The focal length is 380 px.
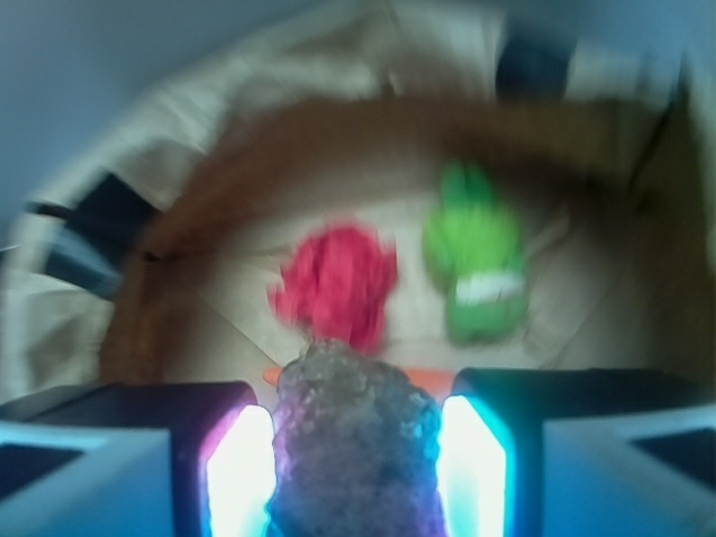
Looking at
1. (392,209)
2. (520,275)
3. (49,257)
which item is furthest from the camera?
(392,209)

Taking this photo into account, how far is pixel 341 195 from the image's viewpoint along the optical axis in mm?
198

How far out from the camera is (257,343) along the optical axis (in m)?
0.194

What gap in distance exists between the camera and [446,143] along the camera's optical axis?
0.176 metres

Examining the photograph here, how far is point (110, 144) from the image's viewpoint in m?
0.112

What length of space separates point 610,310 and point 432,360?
87 millimetres

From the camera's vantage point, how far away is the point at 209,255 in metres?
0.207

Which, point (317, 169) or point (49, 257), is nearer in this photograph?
point (49, 257)

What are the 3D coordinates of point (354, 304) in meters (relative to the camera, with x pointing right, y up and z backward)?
(-0.002, -0.017, -0.179)

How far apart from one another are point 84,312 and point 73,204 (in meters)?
0.034

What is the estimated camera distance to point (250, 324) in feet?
0.646

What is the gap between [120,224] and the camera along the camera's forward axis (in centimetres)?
11.7

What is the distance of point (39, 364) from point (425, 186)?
17.6cm

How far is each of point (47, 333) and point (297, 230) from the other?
123mm

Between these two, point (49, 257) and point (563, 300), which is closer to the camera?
point (49, 257)

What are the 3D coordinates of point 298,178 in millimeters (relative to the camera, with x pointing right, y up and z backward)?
(-30, 46, -188)

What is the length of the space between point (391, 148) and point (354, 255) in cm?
5.4

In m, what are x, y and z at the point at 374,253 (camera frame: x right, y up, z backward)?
(0.008, 0.008, -0.186)

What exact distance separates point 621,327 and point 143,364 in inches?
9.69

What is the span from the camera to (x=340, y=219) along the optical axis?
0.200 m

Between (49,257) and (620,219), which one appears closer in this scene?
(49,257)

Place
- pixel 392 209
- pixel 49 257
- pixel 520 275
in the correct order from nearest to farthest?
pixel 49 257 → pixel 520 275 → pixel 392 209

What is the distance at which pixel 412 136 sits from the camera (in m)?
0.175
